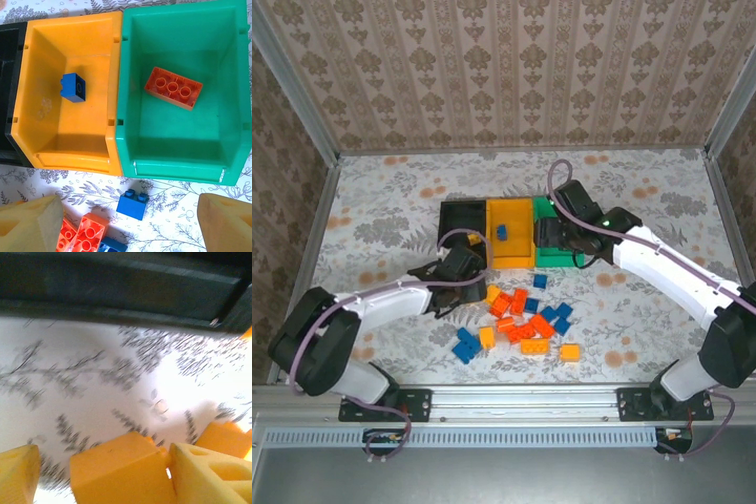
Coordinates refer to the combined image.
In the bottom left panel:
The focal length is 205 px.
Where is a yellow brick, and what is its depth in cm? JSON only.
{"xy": [125, 477], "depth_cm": 8.2}
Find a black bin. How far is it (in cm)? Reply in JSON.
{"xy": [88, 283], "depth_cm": 7.1}
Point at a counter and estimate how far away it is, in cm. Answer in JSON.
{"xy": [88, 373], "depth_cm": 10.9}
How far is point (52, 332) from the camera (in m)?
0.11
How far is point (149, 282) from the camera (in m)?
0.07
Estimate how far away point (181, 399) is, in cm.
11.8
